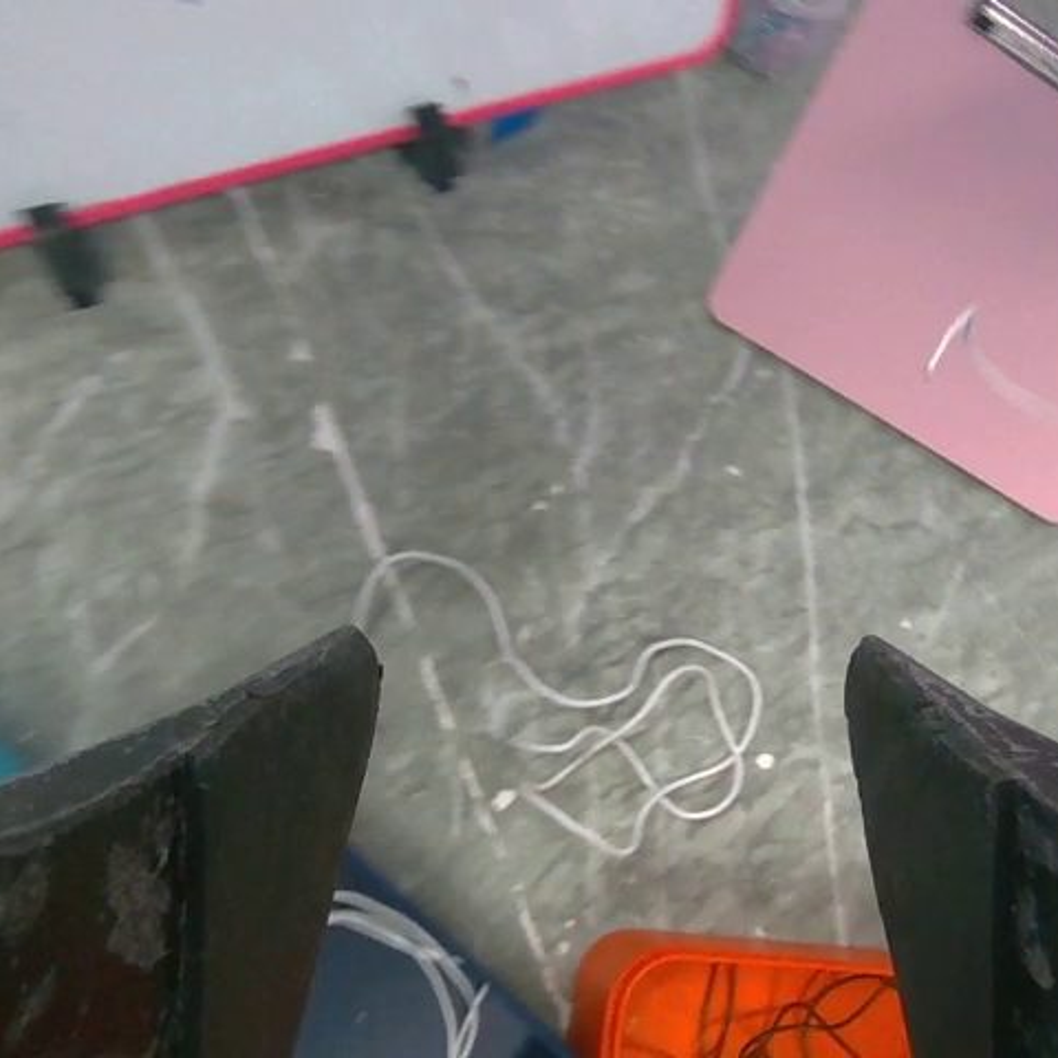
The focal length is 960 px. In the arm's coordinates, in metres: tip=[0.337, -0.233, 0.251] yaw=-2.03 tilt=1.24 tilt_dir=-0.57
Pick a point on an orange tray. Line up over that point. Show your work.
Orange tray: at (679, 992)
Spot straight below the gripper: (442, 772)
Gap right in the picture ≈ 0.097 m
Gap up in the picture ≈ -0.080 m
Picture right, in the arm's axes = (cos(yaw), sin(yaw)) = (cos(-2.03), sin(-2.03)) = (-0.443, -0.896)
Picture up, in the arm's axes = (-sin(yaw), cos(yaw)) = (0.896, -0.443)
Move = gap right · picture right + gap up · picture up = 0.097 · (-0.443, -0.896) + (-0.080) · (0.896, -0.443) = (-0.115, -0.051) m
Target = tip + move = (0.337, -0.233) + (-0.115, -0.051) = (0.222, -0.284) m
Length of the move = √((-0.115)² + (-0.051)²) = 0.126 m
Lined up already (within 0.02 m)? 0.126 ≥ 0.02, so no
